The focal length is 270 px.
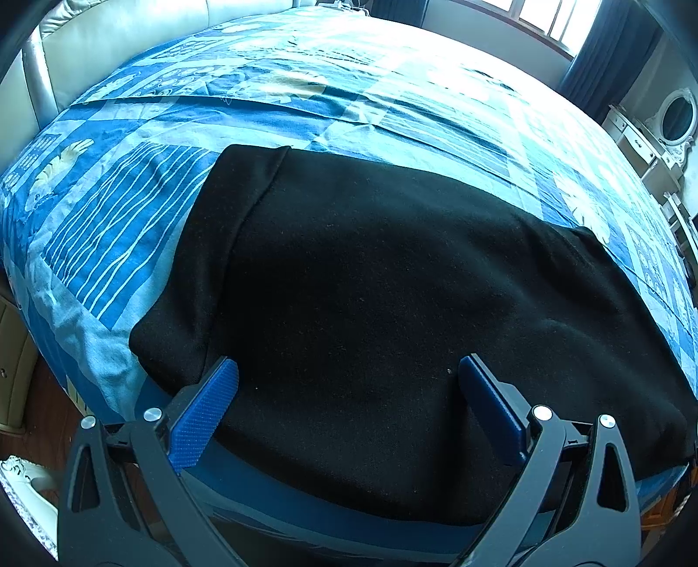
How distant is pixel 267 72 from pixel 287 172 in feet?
0.98

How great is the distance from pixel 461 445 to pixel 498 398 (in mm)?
32

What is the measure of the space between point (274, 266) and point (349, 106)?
231mm

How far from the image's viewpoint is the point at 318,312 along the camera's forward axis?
0.348 feet

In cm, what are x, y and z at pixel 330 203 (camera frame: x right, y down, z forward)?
(-0.9, -3.9, 12.8)

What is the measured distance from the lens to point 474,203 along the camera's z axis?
14.7cm

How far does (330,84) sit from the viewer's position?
27.7 cm

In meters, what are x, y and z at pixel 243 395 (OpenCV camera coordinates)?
(-0.042, 0.045, 0.096)

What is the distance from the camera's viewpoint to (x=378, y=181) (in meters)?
0.14

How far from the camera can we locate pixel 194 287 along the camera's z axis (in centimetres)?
10.6

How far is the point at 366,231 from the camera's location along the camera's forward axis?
118 millimetres

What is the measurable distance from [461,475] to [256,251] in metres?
0.13

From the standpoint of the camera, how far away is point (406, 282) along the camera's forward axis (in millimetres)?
113

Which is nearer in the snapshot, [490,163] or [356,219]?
[356,219]

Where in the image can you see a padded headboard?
(109, 39)

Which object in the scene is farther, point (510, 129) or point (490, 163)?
point (510, 129)

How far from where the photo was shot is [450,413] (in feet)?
0.31

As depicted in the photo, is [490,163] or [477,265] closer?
[477,265]

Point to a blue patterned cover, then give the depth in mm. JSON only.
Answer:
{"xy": [305, 100], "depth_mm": 246}

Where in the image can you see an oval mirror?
[672,117]
